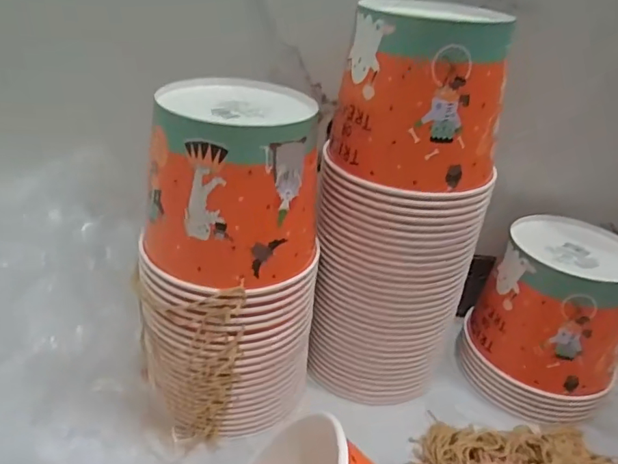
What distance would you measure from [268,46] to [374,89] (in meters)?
0.186

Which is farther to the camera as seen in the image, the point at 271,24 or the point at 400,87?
the point at 271,24

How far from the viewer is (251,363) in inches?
17.72

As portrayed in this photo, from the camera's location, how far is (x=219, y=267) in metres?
0.401

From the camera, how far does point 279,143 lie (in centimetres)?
37.5

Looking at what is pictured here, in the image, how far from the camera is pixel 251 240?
0.394m

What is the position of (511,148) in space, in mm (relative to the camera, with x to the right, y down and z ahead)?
(280, -115, 703)

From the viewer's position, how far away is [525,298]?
0.505 metres

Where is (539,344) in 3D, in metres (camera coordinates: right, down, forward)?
(0.231, 0.113, 0.510)

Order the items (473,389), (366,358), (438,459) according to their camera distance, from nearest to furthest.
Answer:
(438,459), (366,358), (473,389)

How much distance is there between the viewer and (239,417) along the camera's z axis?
18.57 inches

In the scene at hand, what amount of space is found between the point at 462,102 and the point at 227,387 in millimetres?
311

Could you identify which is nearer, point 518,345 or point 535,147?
point 518,345

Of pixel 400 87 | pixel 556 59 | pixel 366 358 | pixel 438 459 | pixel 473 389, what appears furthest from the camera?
pixel 556 59

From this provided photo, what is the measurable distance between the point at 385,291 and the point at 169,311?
0.197 m

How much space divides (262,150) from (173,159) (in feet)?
0.224

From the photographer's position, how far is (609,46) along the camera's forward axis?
584 mm

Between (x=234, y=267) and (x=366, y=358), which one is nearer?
(x=234, y=267)

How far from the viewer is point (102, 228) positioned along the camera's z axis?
0.570 meters

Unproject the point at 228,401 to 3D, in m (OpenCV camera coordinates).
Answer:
(-0.073, 0.154, 0.461)

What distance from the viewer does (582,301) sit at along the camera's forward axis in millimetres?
474

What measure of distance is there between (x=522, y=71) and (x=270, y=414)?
53.1 cm

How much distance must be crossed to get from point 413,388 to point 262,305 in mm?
215
